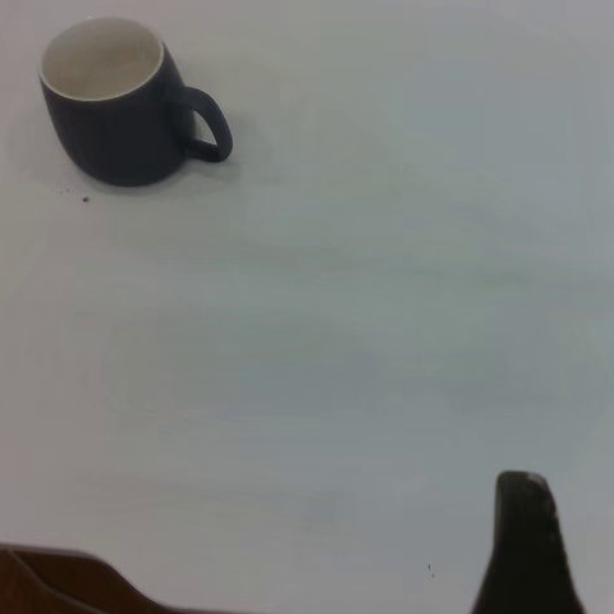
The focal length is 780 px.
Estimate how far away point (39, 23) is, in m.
0.656
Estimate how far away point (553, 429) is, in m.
0.493
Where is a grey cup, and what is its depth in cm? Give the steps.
Location: (109, 122)
Edge pixels: (52, 125), (182, 81)
Size in pixels = sqrt((182 - 52)^2 + (125 - 81)^2) = 137 px
Real size: about 9.1 cm
Distance = focal length * real size / size in pixels = 780 * 9.1 / 137 = 51.8 cm
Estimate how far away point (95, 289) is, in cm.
53.5
